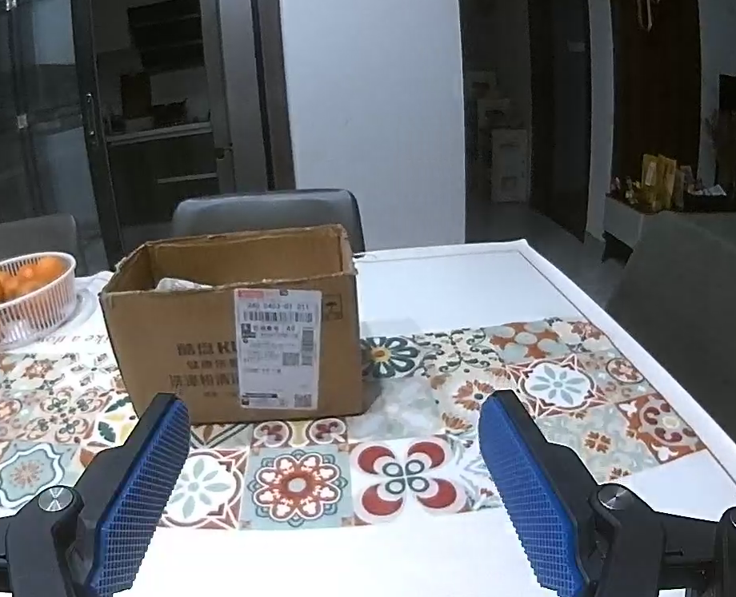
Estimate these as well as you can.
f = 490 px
front-most of the surface at (548, 239), the surface at (313, 180):
surface at (313, 180)
front-most of the surface at (612, 538), the surface at (195, 20):
surface at (612, 538)
front-most of the surface at (67, 89), the surface at (696, 13):
surface at (67, 89)
the surface at (351, 17) distance to camera (feet):
4.6
